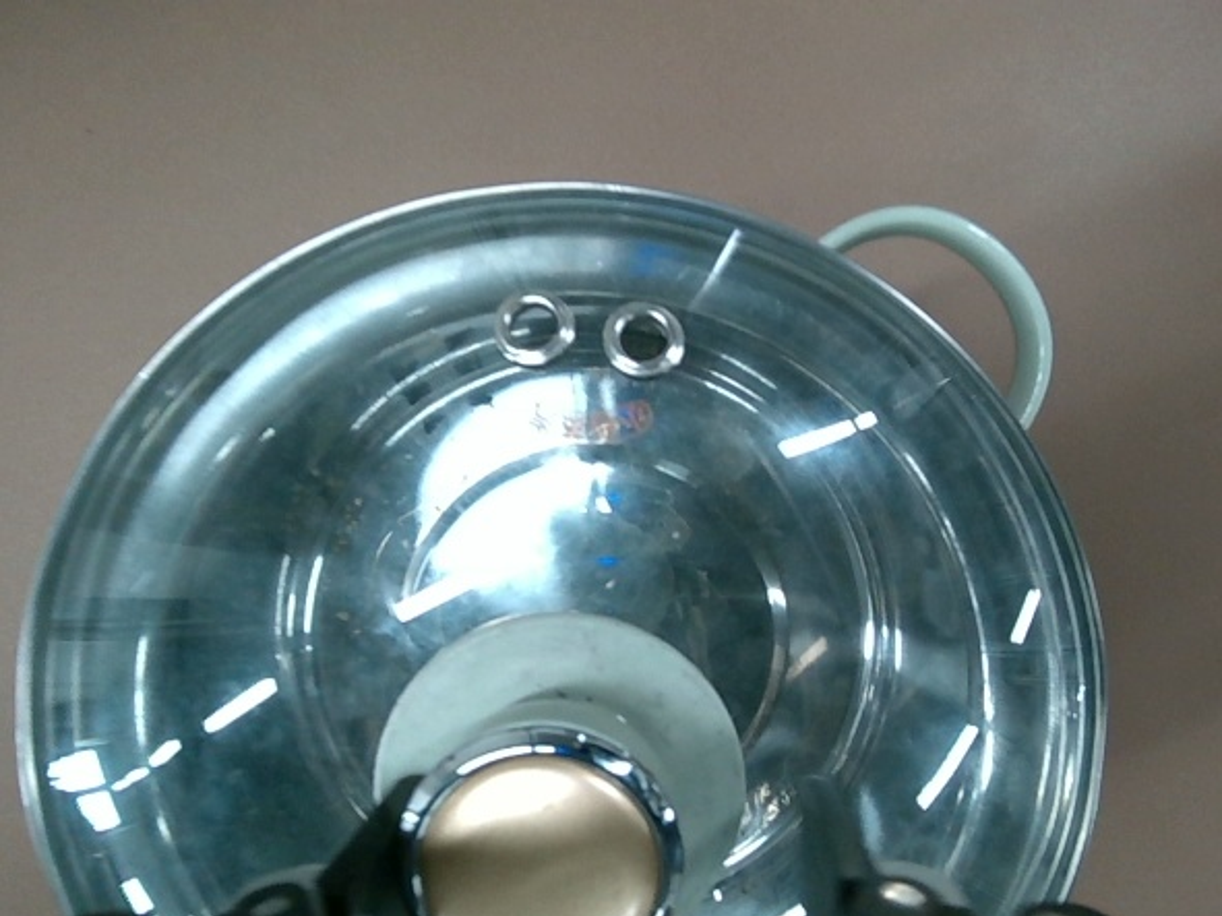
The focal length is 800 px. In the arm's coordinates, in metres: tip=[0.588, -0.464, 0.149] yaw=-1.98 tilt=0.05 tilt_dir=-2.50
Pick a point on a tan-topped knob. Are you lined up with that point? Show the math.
Tan-topped knob: pixel (544, 867)
Where the gripper would land: (617, 808)
Offset right in the picture ≈ -0.010 m
Offset up in the picture ≈ 0.011 m (as if seen from straight overhead; perspective puts the point's pixel below the landing spot)
Picture right, in the arm's axes = (cos(yaw), sin(yaw)) = (cos(-1.98), sin(-1.98)) = (-0.398, -0.917)
Picture up, in the arm's axes = (-sin(yaw), cos(yaw)) = (0.917, -0.398)
Move = offset right * picture right + offset up * picture up = -0.010 * (-0.398, -0.917) + 0.011 * (0.917, -0.398) = (0.014, 0.005) m
Goal = tip + move = (0.588, -0.464) + (0.014, 0.005) = (0.602, -0.459) m
Length of the move = sqrt(0.014^2 + 0.005^2) = 0.015 m
Lined up (within 0.02 m)? 0.015 < 0.02, so yes
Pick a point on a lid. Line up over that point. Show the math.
Lid: pixel (621, 476)
Where the gripper would land: (617, 808)
Offset right in the picture ≈ 0.002 m
Offset up in the picture ≈ 0.065 m
Picture right, in the arm's axes = (cos(yaw), sin(yaw)) = (cos(-1.98), sin(-1.98)) = (-0.398, -0.917)
Picture up, in the arm's axes = (-sin(yaw), cos(yaw)) = (0.917, -0.398)
Move = offset right * picture right + offset up * picture up = 0.002 * (-0.398, -0.917) + 0.065 * (0.917, -0.398) = (0.059, -0.028) m
Goal = tip + move = (0.588, -0.464) + (0.059, -0.028) = (0.647, -0.492) m
Length of the move = sqrt(0.059^2 + (-0.028)^2) = 0.065 m
Lined up before the move (within 0.02 m)? 0.065 >= 0.02, so no
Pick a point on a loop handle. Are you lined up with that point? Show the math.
Loop handle: pixel (995, 273)
Where the gripper would land: (617, 808)
Offset right in the picture ≈ 0.108 m
Offset up in the picture ≈ 0.119 m
Picture right, in the arm's axes = (cos(yaw), sin(yaw)) = (cos(-1.98), sin(-1.98)) = (-0.398, -0.917)
Picture up, in the arm's axes = (-sin(yaw), cos(yaw)) = (0.917, -0.398)
Move = offset right * picture right + offset up * picture up = 0.108 * (-0.398, -0.917) + 0.119 * (0.917, -0.398) = (0.066, -0.146) m
Goal = tip + move = (0.588, -0.464) + (0.066, -0.146) = (0.654, -0.610) m
Length of the move = sqrt(0.066^2 + (-0.146)^2) = 0.160 m
Lined up (within 0.02 m)? 0.160 >= 0.02, so no
